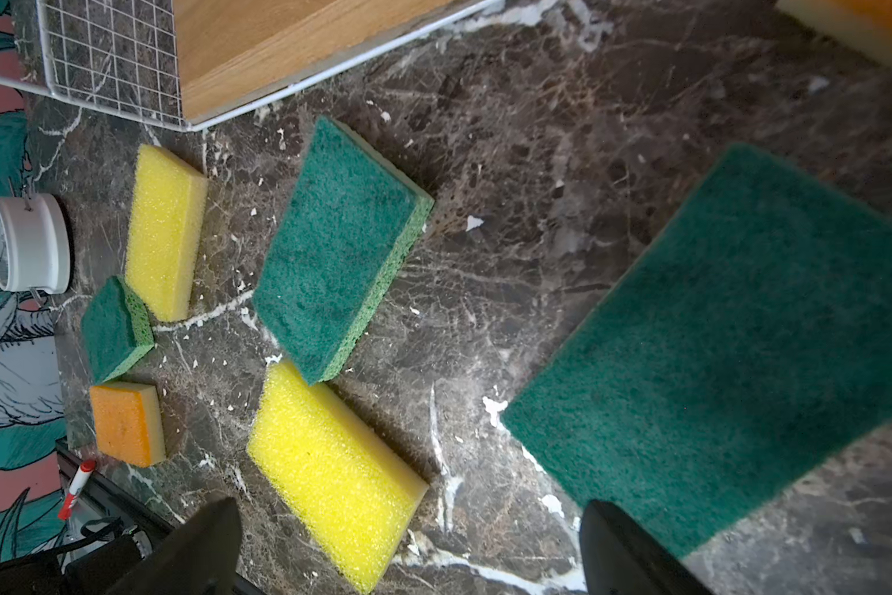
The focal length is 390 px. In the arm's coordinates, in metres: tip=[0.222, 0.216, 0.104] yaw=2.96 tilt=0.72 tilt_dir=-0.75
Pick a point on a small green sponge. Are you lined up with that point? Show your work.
Small green sponge: pixel (359, 211)
Where the gripper would land if lowered vertically: (512, 420)
Offset right in the image ≈ -0.077 m
Offset up in the image ≈ 0.081 m
Image right, in the arm's axes = (cos(yaw), sin(yaw)) = (cos(2.96), sin(2.96)) = (-0.984, 0.181)
Image up, in the arm's axes = (-sin(yaw), cos(yaw)) = (-0.181, -0.984)
Move = offset right × image right + offset up × image up = -0.077 × (-0.984, 0.181) + 0.081 × (-0.181, -0.984) = (0.061, -0.094) m
Goal = tip + move = (0.222, 0.216) + (0.061, -0.094) = (0.283, 0.122) m
Distance to move = √(0.061² + (-0.094)²) = 0.112 m
Lined up (within 0.02 m)? 0.112 ≥ 0.02, so no
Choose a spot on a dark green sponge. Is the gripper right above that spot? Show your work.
Dark green sponge: pixel (777, 328)
Where the gripper would land if lowered vertically: (512, 420)
Offset right in the image ≈ 0.074 m
Offset up in the image ≈ 0.042 m
Image right, in the arm's axes = (cos(yaw), sin(yaw)) = (cos(2.96), sin(2.96)) = (-0.984, 0.181)
Image up, in the arm's axes = (-sin(yaw), cos(yaw)) = (-0.181, -0.984)
Move = offset right × image right + offset up × image up = 0.074 × (-0.984, 0.181) + 0.042 × (-0.181, -0.984) = (-0.080, -0.028) m
Goal = tip + move = (0.222, 0.216) + (-0.080, -0.028) = (0.142, 0.188) m
Distance to move = √((-0.080)² + (-0.028)²) = 0.085 m
Lined up (within 0.02 m)? 0.085 ≥ 0.02, so no
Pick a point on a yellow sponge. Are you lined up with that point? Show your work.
Yellow sponge: pixel (344, 482)
Where the gripper would land if lowered vertically: (512, 420)
Offset right in the image ≈ -0.092 m
Offset up in the image ≈ -0.052 m
Image right, in the arm's axes = (cos(yaw), sin(yaw)) = (cos(2.96), sin(2.96)) = (-0.984, 0.181)
Image up, in the arm's axes = (-sin(yaw), cos(yaw)) = (-0.181, -0.984)
Move = offset right × image right + offset up × image up = -0.092 × (-0.984, 0.181) + (-0.052) × (-0.181, -0.984) = (0.100, 0.035) m
Goal = tip + move = (0.222, 0.216) + (0.100, 0.035) = (0.322, 0.251) m
Distance to move = √(0.100² + 0.035²) = 0.106 m
Lined up (within 0.02 m)? 0.106 ≥ 0.02, so no
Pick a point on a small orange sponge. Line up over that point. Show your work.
Small orange sponge: pixel (125, 402)
Where the gripper would land if lowered vertically: (512, 420)
Offset right in the image ≈ -0.380 m
Offset up in the image ≈ -0.069 m, after correcting for the viewing angle (in raw pixels, the point is above the landing spot)
Image right, in the arm's axes = (cos(yaw), sin(yaw)) = (cos(2.96), sin(2.96)) = (-0.984, 0.181)
Image up, in the arm's axes = (-sin(yaw), cos(yaw)) = (-0.181, -0.984)
Move = offset right × image right + offset up × image up = -0.380 × (-0.984, 0.181) + (-0.069) × (-0.181, -0.984) = (0.386, -0.001) m
Goal = tip + move = (0.222, 0.216) + (0.386, -0.001) = (0.608, 0.215) m
Distance to move = √(0.386² + (-0.001)²) = 0.386 m
Lined up before the move (within 0.02 m)? 0.386 ≥ 0.02, so no
